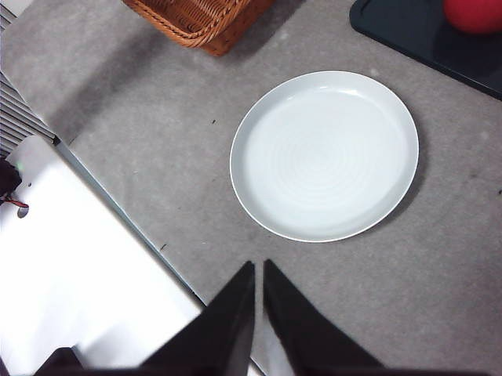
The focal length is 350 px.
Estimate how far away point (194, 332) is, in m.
0.08
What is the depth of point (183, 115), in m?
0.45
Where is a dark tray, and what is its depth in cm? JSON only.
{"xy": [413, 27], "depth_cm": 37.9}
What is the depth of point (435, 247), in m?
0.31
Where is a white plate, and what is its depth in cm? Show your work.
Position in the image: (325, 152)
Edge pixels: (230, 156), (417, 156)
Apparent size = 417 - 230 = 187 px
Real size ≈ 18.4 cm
Depth = focal length · real size / apparent size = 350 · 18.4 / 187 = 34.4 cm
